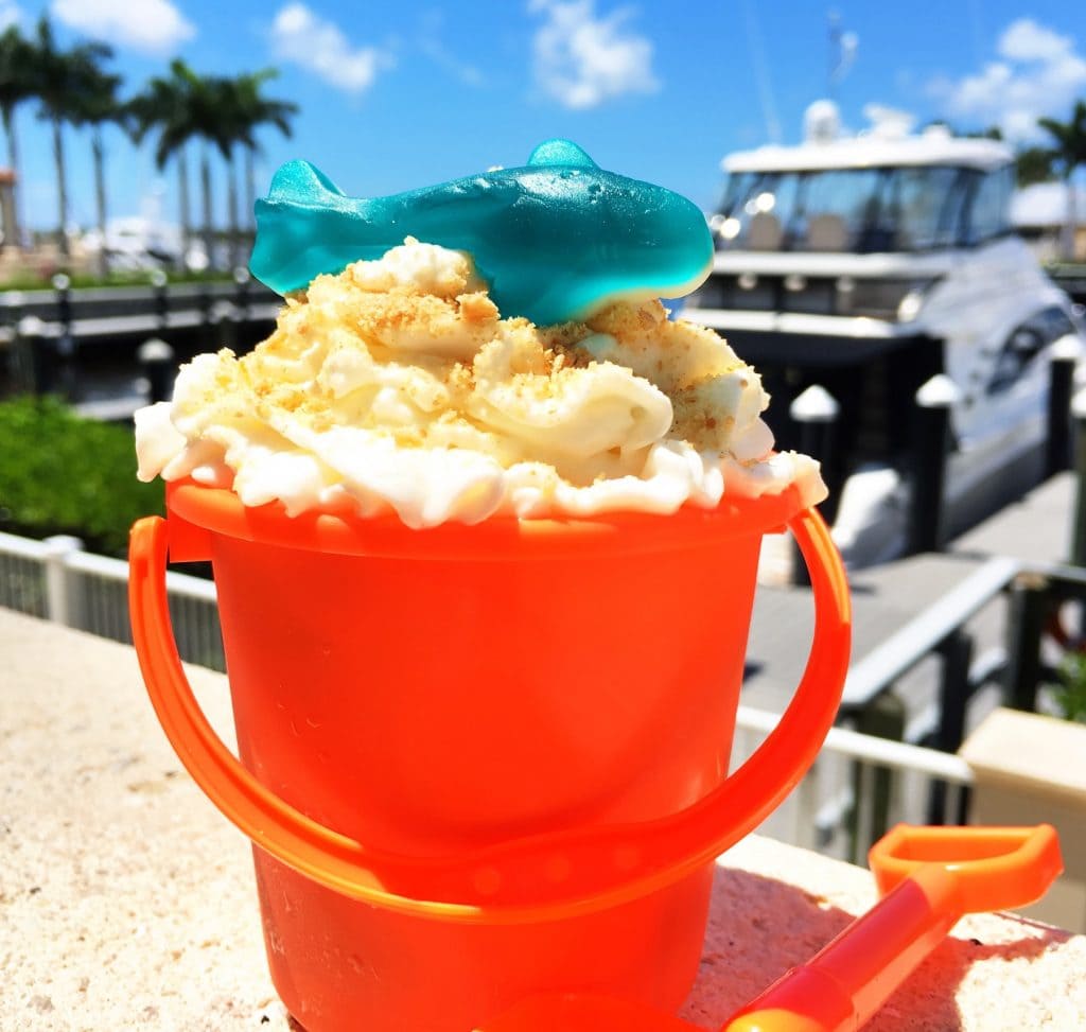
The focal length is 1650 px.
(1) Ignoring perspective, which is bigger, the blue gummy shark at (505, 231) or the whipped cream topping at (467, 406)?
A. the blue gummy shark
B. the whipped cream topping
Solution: B
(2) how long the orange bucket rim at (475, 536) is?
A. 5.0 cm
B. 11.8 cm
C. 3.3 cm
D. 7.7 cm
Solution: D
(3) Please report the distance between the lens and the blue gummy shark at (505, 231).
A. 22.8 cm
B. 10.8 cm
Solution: A
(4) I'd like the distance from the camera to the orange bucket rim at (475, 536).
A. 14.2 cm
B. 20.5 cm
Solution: B
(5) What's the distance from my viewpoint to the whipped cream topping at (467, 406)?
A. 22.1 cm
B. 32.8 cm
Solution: A
